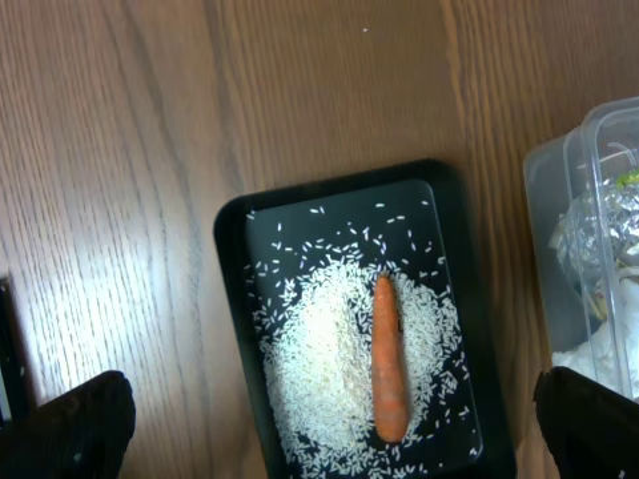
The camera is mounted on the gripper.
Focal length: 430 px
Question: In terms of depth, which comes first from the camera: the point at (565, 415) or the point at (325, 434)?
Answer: point at (565, 415)

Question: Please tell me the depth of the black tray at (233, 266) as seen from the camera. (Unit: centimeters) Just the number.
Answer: 34.9

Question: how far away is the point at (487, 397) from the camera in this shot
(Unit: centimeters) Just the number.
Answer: 36.2

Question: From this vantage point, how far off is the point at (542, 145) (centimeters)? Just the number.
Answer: 36.9

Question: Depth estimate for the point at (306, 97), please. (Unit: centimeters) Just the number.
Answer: 35.7

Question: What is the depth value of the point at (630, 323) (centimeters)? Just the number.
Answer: 33.8

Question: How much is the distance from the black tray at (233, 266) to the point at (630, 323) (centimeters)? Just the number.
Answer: 32.3

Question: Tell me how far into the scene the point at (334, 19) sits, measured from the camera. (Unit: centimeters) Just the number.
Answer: 35.8

